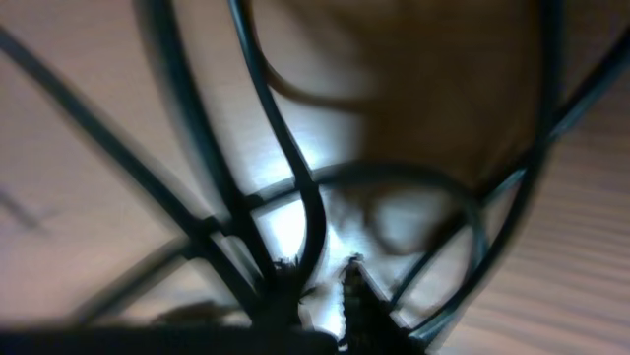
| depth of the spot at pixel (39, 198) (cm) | 14 |
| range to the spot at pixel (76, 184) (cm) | 14 |
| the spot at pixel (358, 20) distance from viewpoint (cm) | 9 |
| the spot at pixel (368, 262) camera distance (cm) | 12 |
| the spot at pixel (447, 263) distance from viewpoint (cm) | 12 |
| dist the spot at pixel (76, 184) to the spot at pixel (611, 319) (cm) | 21 |
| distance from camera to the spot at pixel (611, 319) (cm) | 11 |
